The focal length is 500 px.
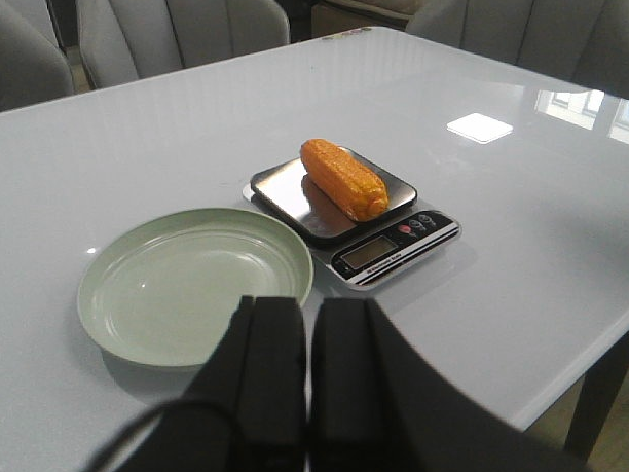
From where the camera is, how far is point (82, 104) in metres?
0.813

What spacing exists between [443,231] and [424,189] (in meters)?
0.118

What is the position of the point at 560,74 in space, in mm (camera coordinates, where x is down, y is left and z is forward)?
(-349, -532, 1090)

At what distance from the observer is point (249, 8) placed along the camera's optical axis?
1193mm

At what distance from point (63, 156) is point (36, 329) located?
12.82 inches

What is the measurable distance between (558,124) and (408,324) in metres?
0.474

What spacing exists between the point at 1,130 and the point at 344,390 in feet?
2.707

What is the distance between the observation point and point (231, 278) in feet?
1.528

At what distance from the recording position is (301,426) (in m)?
0.076

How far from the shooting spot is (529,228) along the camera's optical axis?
536 mm

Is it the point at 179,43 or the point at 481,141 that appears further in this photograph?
the point at 179,43

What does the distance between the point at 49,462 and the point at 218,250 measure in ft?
0.730

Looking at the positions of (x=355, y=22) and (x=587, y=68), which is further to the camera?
(x=355, y=22)

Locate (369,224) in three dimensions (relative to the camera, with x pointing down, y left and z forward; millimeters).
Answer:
(-11, -53, 488)

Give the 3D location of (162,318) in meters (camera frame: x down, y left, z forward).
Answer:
(0.069, 0.127, 0.425)

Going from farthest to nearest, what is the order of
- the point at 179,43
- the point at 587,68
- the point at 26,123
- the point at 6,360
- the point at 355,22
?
the point at 355,22 → the point at 179,43 → the point at 587,68 → the point at 26,123 → the point at 6,360

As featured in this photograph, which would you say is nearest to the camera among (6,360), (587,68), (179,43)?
(6,360)

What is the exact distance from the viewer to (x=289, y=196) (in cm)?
51.7

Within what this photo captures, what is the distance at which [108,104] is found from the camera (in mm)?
812

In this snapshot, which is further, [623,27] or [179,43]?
[179,43]

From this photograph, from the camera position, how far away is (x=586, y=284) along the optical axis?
0.470m

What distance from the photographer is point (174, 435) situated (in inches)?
2.71
